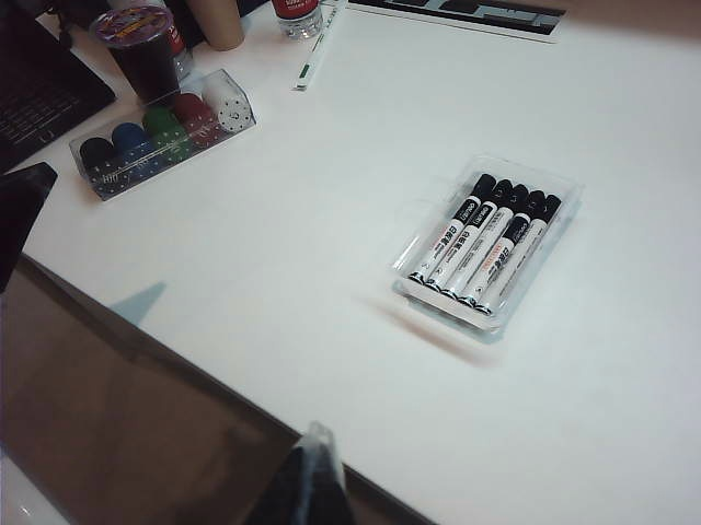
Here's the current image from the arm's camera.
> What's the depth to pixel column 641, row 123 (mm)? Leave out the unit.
513
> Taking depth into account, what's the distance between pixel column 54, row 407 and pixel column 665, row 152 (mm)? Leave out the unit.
606
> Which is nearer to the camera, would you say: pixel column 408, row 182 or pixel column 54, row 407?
pixel column 54, row 407
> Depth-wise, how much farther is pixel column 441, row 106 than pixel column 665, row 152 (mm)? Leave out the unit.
98
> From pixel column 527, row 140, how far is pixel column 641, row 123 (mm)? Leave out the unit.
114
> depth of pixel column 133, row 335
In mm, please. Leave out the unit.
460
